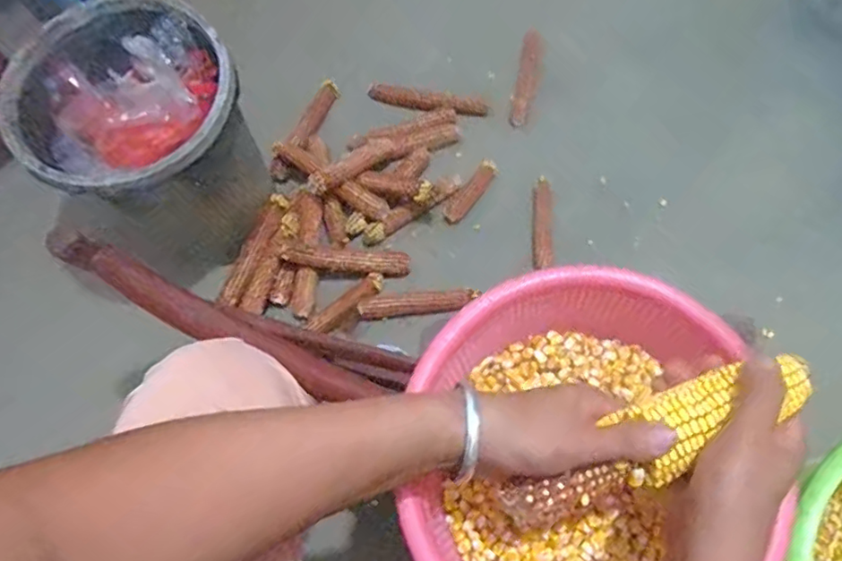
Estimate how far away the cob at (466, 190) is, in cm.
97.3
